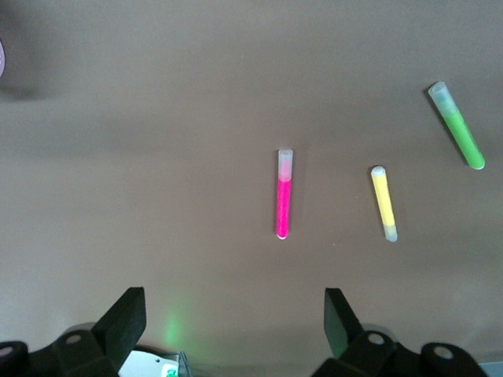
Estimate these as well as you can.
### Operator question: how far should I jog the arm left/right and up/down to center on the pink marker located at (x=285, y=156) (cm)? Format: JSON Use signs: + is left and down.
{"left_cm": -4.5, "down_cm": -8.5}

### How far forward, along the gripper's axis, is the pink marker located at (x=285, y=156) from the tips of the jaws (cm)? Format: JSON
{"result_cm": 17.6}

